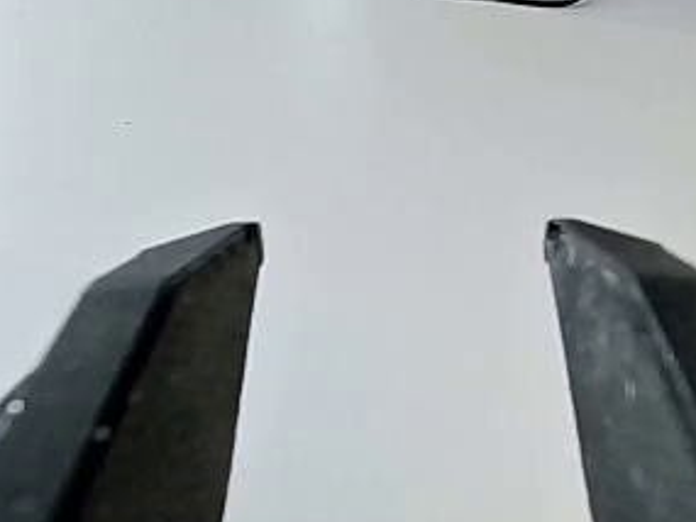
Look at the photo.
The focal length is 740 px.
Is the separation between pixel 206,74 and the camera under 200mm?
Answer: no
Could you estimate how much farther pixel 514,42 is from the camera than pixel 672,418 in millimeters? Tell me briefly.
Answer: Pixel 514,42 is farther from the camera than pixel 672,418 by 321mm.
How far does pixel 514,42 sit from pixel 230,415 in millimeters? Tell me briefly.
Answer: From pixel 230,415 to pixel 514,42 it is 334mm.
what's the real distance pixel 550,50 to pixel 401,428
Measure in millimeters. Tell me briefly.
Answer: Taking depth into account, pixel 550,50 and pixel 401,428 are 264mm apart.
Give me the range from the camera to pixel 550,50. Measure in millimeters. Tell me briefly.
Answer: From the lens, pixel 550,50 is about 376mm away.
How distant is pixel 206,74 from pixel 672,418 in millimeters? Tell me briefly.
Answer: The distance separating pixel 672,418 and pixel 206,74 is roughly 291mm.
Which is the more distant of pixel 230,415 and pixel 438,423? Tell me briefly.
Answer: Between pixel 230,415 and pixel 438,423, the one lying at greater depth is pixel 438,423.
